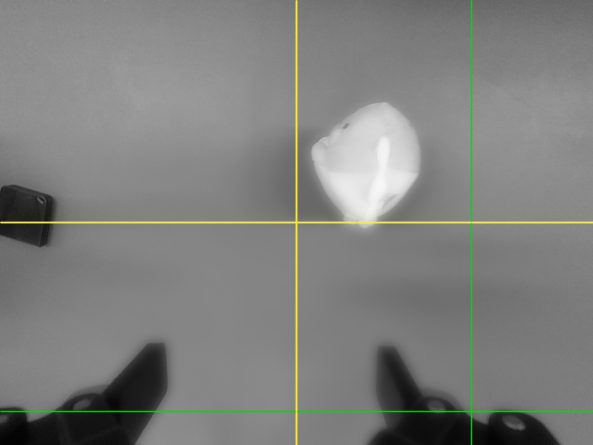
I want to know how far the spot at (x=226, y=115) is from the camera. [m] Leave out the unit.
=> 0.533
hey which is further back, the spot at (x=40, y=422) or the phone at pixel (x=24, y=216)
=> phone at pixel (x=24, y=216)
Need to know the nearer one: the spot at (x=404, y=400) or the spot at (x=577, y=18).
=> spot at (x=404, y=400)
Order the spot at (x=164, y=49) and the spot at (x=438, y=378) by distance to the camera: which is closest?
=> spot at (x=164, y=49)
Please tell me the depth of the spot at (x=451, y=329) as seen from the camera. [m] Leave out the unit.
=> 0.592
